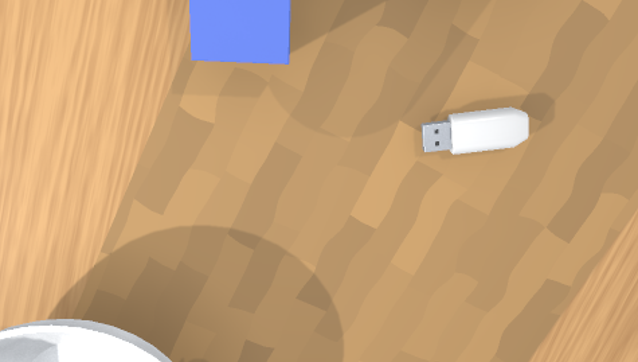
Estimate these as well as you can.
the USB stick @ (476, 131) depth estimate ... 27.2 cm
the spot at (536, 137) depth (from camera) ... 28.4 cm
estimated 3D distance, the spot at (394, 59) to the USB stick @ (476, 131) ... 4.6 cm
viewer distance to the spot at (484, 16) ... 26.8 cm
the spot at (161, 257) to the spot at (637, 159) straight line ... 22.2 cm
